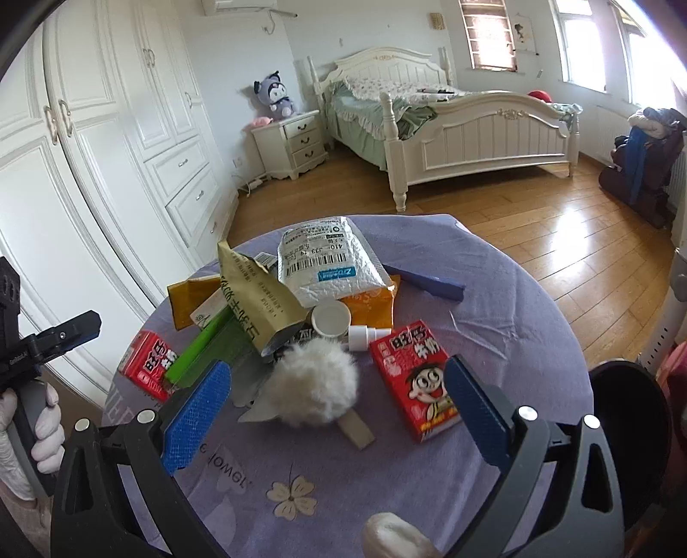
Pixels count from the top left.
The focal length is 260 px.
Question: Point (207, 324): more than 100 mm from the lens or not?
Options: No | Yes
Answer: Yes

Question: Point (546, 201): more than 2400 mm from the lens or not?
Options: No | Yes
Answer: No

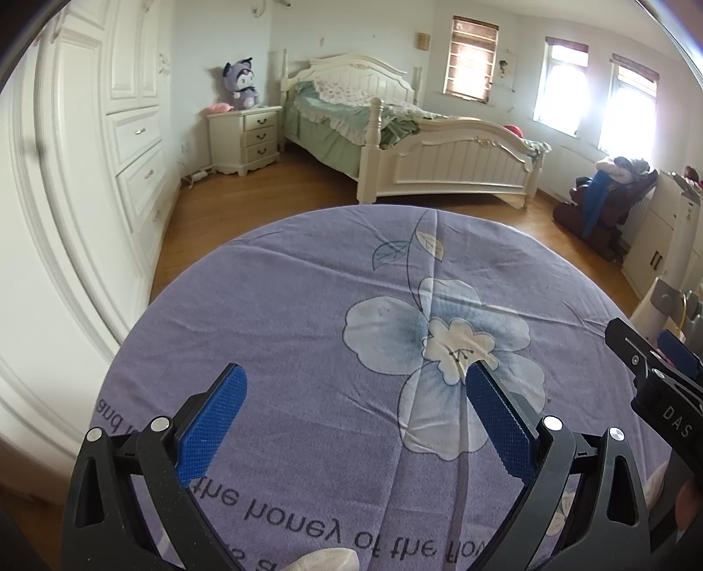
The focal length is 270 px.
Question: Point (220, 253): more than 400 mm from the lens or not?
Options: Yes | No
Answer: No

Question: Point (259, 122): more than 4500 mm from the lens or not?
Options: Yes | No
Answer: No

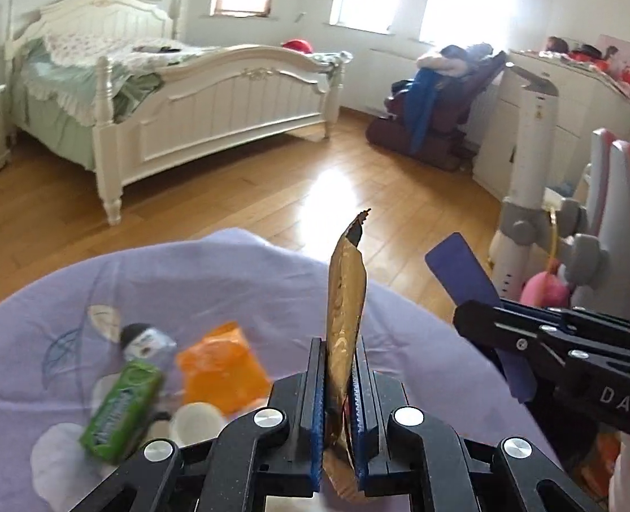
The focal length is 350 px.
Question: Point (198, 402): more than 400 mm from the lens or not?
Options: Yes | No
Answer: No

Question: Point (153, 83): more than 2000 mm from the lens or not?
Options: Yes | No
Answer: No

